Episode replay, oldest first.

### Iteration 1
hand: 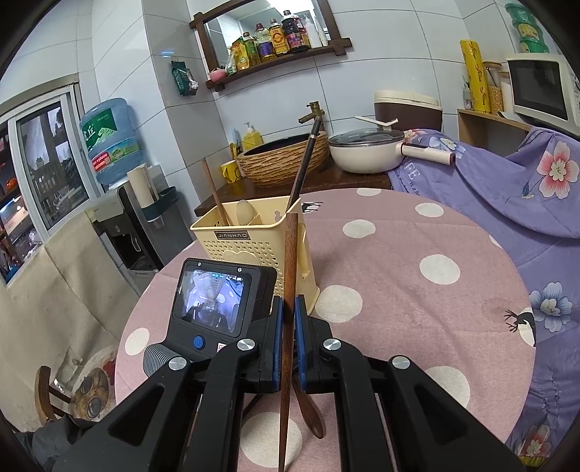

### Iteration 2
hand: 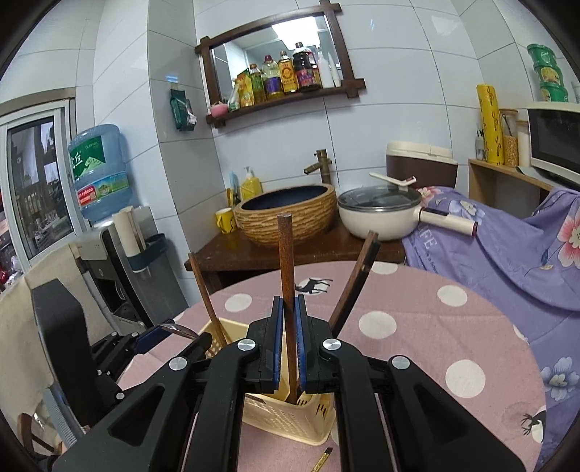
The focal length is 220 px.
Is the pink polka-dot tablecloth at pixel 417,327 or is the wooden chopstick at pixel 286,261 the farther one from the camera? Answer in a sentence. My answer is the pink polka-dot tablecloth.
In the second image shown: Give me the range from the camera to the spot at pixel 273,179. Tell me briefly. Approximately 1.066 m.
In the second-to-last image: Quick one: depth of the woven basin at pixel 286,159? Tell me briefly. About 0.734 m from the camera.
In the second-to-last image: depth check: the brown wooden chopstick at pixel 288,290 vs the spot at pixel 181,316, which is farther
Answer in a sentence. The spot at pixel 181,316 is the farther one.
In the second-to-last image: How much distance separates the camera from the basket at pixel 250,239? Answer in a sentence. Its depth is about 0.240 m.
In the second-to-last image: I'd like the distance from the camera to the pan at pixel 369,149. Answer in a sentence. The pan at pixel 369,149 sits about 0.613 m away.
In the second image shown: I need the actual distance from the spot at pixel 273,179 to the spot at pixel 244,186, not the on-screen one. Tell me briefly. approx 0.147 m
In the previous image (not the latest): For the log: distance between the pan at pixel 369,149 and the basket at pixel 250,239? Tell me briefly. About 0.553 m.
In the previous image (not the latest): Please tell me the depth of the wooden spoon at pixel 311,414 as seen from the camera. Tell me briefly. Around 0.185 m.
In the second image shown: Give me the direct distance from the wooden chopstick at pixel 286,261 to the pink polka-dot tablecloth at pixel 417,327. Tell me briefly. approx 0.341 m
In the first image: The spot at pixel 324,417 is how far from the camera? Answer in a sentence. The depth is 0.179 m.
